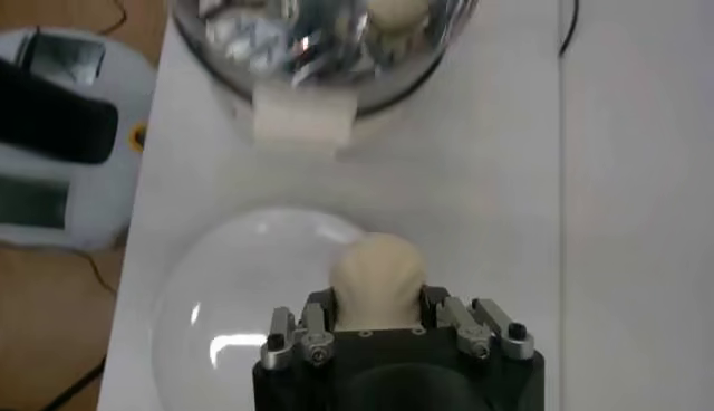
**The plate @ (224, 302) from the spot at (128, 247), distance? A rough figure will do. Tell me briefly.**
Looks like 0.13 meters.

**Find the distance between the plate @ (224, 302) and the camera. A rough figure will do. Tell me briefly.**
About 0.46 meters.

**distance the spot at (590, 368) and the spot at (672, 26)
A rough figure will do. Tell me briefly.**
About 0.60 meters, straight-line.

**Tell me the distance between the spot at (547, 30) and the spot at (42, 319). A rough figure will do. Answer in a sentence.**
It's about 1.45 meters.

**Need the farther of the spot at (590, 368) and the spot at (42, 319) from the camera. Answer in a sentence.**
The more distant is the spot at (42, 319).

